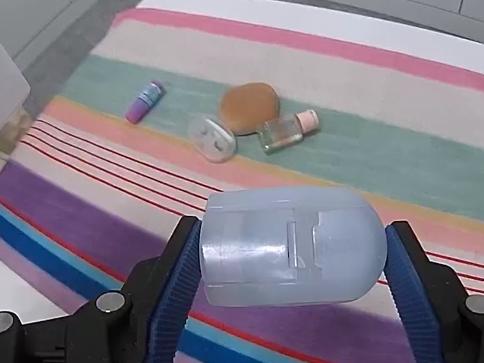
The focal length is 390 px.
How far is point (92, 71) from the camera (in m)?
0.487
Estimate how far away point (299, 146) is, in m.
0.393
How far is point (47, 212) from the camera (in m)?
0.357
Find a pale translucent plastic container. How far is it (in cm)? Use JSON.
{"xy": [273, 246], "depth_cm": 10.5}
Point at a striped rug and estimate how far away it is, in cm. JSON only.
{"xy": [92, 191], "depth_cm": 37.1}
